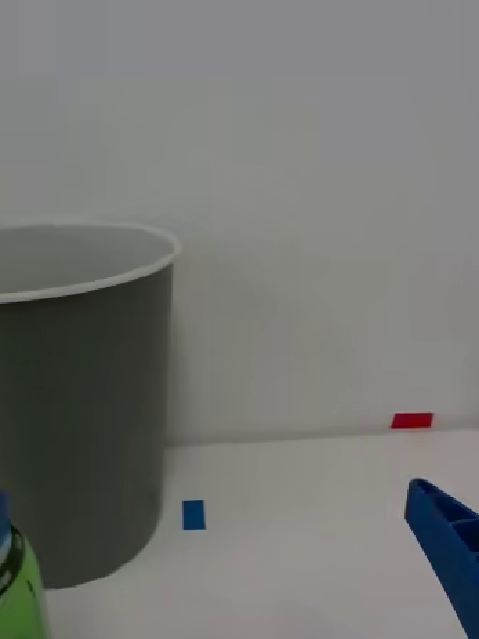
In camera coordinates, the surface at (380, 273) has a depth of fifty-one centimetres.
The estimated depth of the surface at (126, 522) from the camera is thirty-nine centimetres.
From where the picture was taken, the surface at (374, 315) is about fifty-three centimetres away.
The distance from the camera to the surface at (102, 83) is forty-one centimetres.
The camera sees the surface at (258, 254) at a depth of forty-nine centimetres.
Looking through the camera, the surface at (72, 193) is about forty-four centimetres away.
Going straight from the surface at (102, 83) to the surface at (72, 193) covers nine centimetres.
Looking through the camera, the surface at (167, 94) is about forty-two centimetres away.
